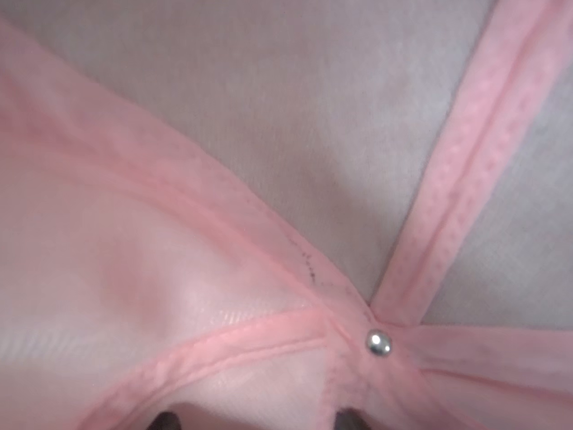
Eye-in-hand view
If only the left half of the picture were blacked out, would the seam tapes at [490, 136] be mostly blacked out too?

no

Treated as a south-up map, would the metal rivet at [379, 345] lie to the north of the seam tapes at [490, 136]?

yes

If this camera image were flipped horizontally twice, which side of the metal rivet at [379, 345] would the seam tapes at [490, 136] be on: right or left?

right

From the camera's view, does the metal rivet at [379, 345] add to the count of things on the gripper's right side?

yes

